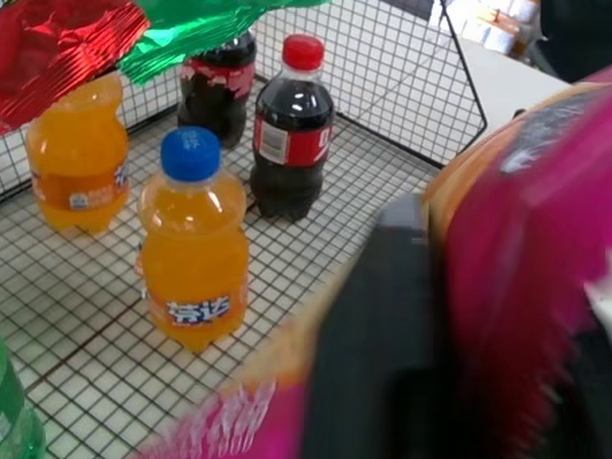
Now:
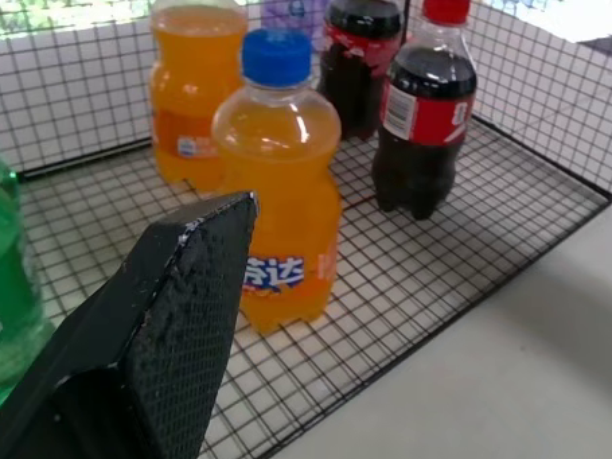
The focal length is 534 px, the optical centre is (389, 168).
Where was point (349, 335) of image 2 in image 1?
[266, 335]
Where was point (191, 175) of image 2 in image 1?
[83, 221]
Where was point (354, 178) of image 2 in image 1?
hidden
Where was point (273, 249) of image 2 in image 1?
[204, 294]
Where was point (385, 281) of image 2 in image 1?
[283, 282]
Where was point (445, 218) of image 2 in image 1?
[319, 213]
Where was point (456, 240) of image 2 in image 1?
[331, 232]
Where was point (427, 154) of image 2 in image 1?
[299, 170]
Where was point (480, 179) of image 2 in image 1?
[340, 170]
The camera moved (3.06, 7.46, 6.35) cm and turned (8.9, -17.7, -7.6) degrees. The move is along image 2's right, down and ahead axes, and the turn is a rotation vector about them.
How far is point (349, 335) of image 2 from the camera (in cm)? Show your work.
In image 1: (266, 335)
Lens distortion: small
With the camera's turn undone = (266, 335) rotated by (-8.9, 17.7, 7.6) degrees = (403, 417)
Disparity in y = 417 - 335 = 82 px
Pixels from centre = 417 - 168 = 249 px
Depth = (focal length * move down - pixels from centre * move ahead) / disparity = (534 * 7.46 - 249 * 6.35) / 82 = (3983.64 - 1581.15) / 82 = 2402.49 / 82 = 29.3 cm
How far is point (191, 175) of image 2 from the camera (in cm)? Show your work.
In image 1: (83, 221)
Lens distortion: small
With the camera's turn undone = (83, 221) rotated by (-8.9, 17.7, 7.6) degrees = (261, 269)
Disparity in y = 269 - 175 = 94 px
Pixels from centre = 269 - 168 = 101 px
Depth = (focal length * move down - pixels from centre * move ahead) / disparity = (534 * 7.46 - 101 * 6.35) / 94 = (3983.64 - 641.35) / 94 = 3342.29 / 94 = 35.6 cm
